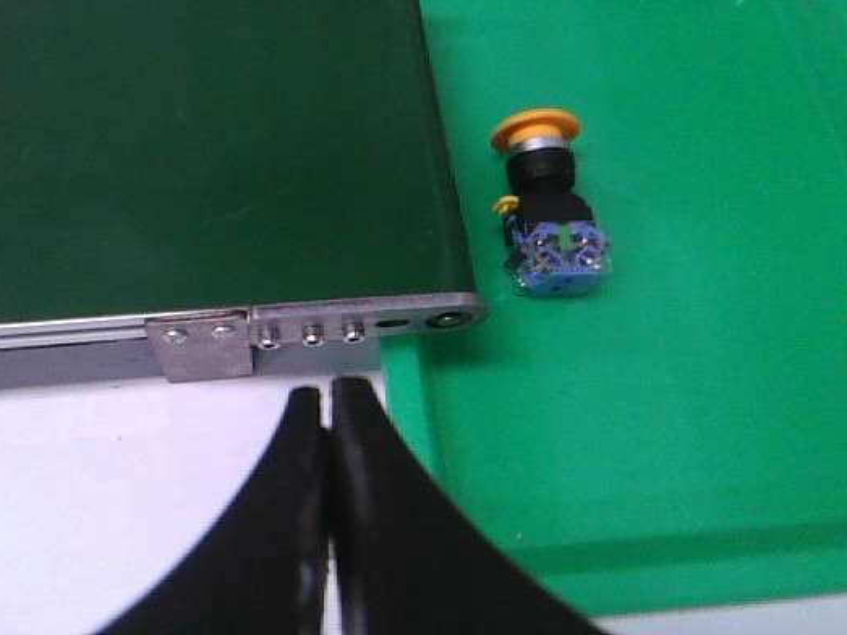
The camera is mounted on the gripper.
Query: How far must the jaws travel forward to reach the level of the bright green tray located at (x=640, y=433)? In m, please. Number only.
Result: 0.170
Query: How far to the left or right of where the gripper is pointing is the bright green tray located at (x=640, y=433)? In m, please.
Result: 0.120 right
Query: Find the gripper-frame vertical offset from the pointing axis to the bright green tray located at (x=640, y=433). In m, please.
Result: 0.116 down
